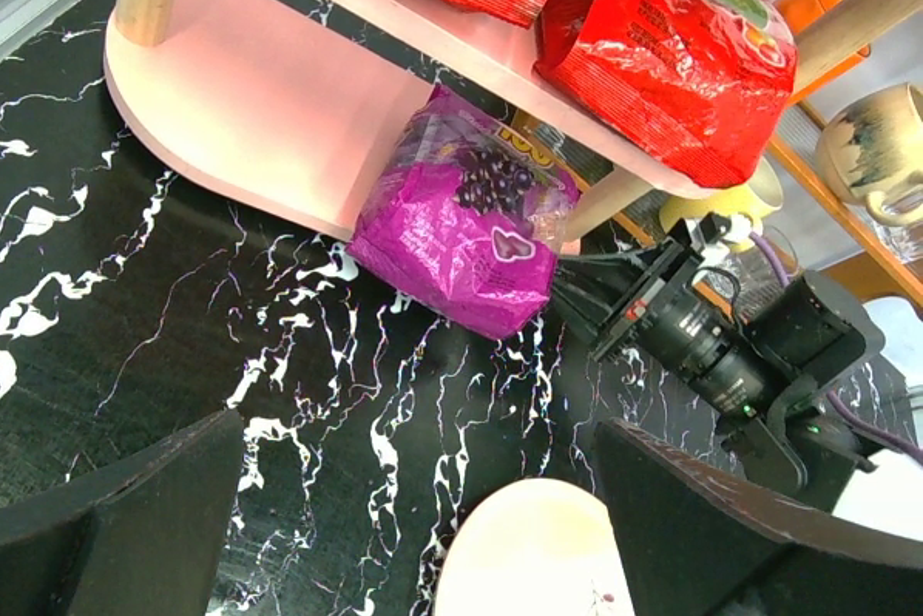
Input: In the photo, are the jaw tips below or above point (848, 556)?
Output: above
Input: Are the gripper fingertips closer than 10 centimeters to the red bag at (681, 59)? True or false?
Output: false
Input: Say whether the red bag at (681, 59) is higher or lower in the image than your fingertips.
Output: higher
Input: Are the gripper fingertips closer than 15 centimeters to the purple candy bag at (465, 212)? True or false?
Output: false
